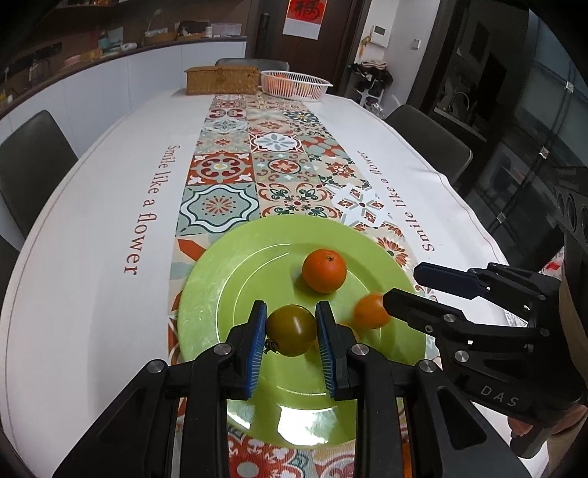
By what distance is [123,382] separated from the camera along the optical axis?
0.12m

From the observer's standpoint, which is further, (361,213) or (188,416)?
(361,213)

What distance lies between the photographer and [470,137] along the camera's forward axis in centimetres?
160.5

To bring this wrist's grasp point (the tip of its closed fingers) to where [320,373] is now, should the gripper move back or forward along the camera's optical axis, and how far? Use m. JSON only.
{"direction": "forward", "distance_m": 0.030}

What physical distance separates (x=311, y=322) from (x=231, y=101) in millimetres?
687

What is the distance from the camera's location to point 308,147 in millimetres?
405

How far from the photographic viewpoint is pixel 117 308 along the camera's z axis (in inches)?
6.36

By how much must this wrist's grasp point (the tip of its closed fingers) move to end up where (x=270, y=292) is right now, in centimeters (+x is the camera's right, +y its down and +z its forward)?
(-1.9, 0.3, 6.8)

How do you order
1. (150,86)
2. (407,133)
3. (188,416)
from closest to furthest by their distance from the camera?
(188,416) → (407,133) → (150,86)

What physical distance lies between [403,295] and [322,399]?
0.10 meters

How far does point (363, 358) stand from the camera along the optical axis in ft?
0.24

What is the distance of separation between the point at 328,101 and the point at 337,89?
144.3 cm

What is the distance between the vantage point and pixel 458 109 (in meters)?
1.79

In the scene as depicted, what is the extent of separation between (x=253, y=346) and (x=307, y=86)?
0.82 meters

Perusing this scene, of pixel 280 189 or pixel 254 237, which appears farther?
pixel 280 189

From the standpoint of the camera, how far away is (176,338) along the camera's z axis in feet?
0.53

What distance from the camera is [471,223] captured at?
37.6cm

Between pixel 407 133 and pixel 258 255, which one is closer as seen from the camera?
pixel 258 255

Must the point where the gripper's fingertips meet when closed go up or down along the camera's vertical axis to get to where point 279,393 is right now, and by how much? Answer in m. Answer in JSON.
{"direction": "down", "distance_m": 0.072}

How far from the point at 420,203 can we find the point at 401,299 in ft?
1.04

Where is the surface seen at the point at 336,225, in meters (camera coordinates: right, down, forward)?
(0.050, -0.027, 0.245)

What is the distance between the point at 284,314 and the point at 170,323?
4.69 inches

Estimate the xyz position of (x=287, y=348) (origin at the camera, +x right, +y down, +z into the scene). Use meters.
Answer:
(-0.002, 0.051, 0.110)

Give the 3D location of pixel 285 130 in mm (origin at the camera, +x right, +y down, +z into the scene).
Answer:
(-12, -262, 447)

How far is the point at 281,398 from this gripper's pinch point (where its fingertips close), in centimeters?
7.5

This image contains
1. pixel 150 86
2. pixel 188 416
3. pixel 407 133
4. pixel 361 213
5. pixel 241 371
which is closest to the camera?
pixel 188 416

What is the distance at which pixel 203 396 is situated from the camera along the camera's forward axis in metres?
0.05
